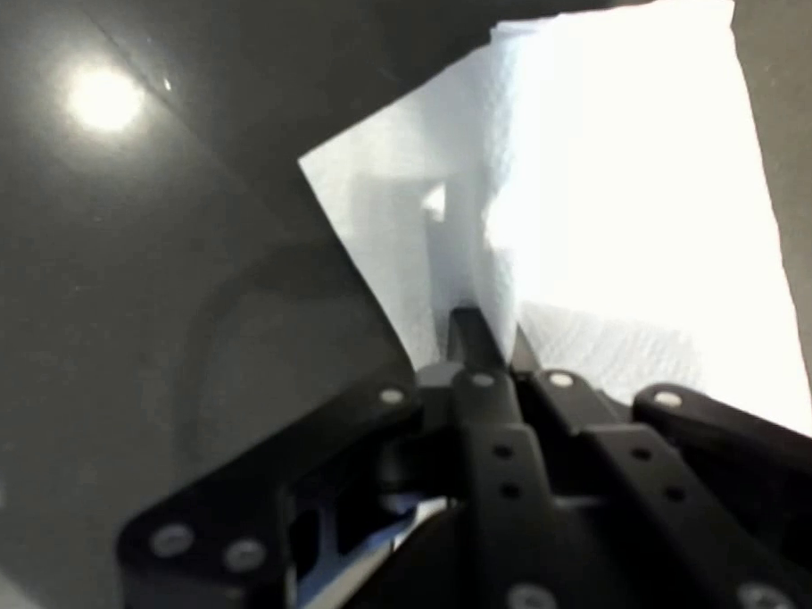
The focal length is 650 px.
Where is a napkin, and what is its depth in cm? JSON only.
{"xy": [544, 195], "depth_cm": 15.8}
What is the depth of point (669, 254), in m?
0.164
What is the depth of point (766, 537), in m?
0.106
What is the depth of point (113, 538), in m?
0.176
